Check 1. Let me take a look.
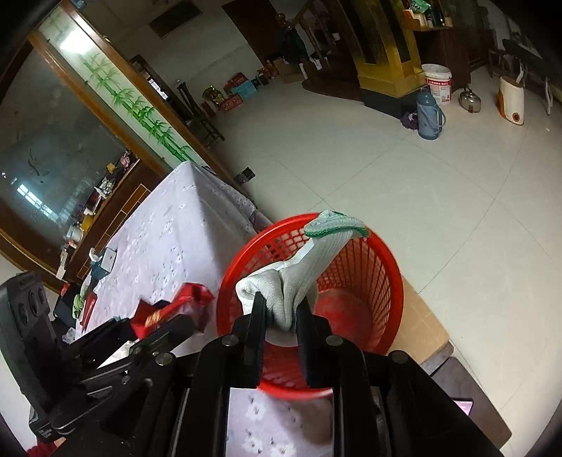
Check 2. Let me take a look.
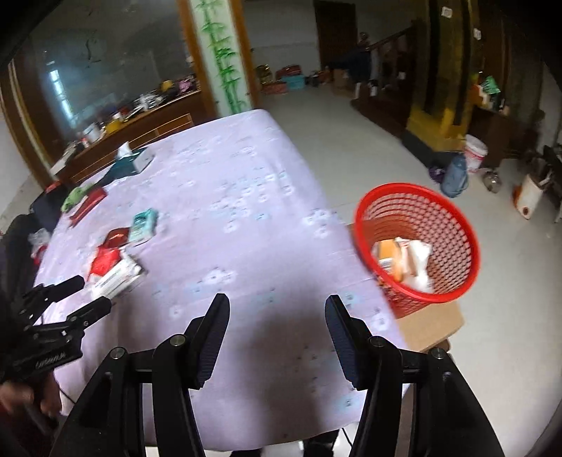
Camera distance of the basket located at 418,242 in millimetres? 332
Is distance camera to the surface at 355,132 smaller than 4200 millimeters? Yes
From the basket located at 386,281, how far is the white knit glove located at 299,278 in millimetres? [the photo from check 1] 134
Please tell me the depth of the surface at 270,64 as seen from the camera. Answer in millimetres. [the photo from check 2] 3274
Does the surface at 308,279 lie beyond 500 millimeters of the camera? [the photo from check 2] No
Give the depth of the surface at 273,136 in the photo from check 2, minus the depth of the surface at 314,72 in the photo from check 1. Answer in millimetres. -1789
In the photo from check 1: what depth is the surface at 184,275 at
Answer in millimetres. 363
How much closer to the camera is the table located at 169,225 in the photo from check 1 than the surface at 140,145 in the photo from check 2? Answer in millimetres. 461
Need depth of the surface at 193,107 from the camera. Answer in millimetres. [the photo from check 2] 941
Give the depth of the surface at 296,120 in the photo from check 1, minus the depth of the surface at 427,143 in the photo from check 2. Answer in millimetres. 623
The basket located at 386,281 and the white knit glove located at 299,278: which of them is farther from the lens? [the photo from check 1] basket
